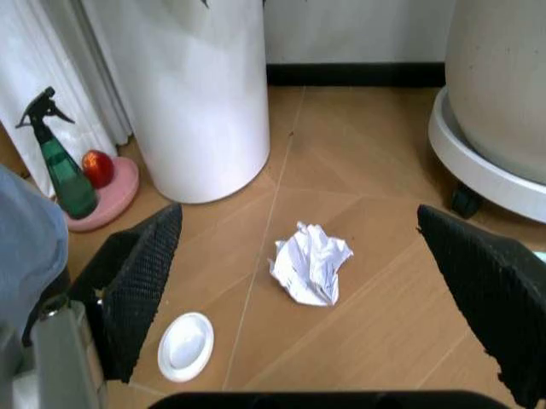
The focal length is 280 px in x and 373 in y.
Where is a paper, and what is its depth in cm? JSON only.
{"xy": [308, 265], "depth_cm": 49.3}
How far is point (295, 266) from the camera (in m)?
0.492
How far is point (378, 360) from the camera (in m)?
0.441
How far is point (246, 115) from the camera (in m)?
0.632
